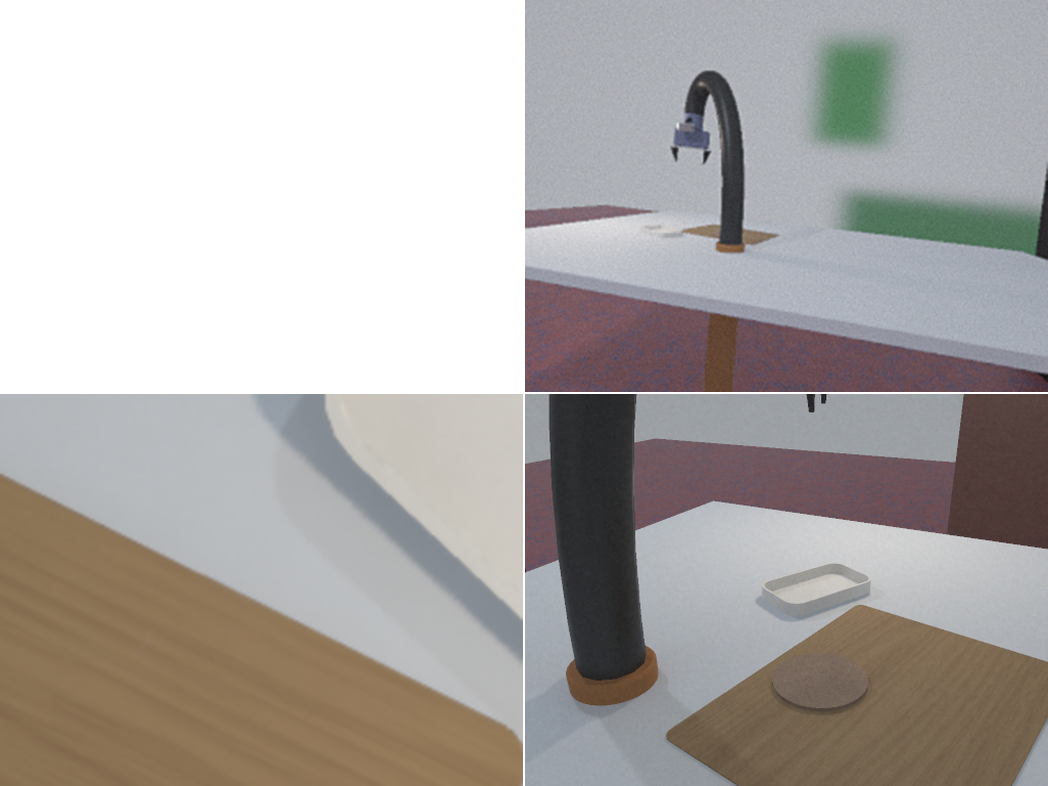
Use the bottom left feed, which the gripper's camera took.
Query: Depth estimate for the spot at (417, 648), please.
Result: 36.8 centimeters
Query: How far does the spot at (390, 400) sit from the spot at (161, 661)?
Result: 7.6 centimeters
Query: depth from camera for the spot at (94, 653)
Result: 37.1 centimeters
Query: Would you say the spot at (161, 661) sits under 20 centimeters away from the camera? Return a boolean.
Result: false
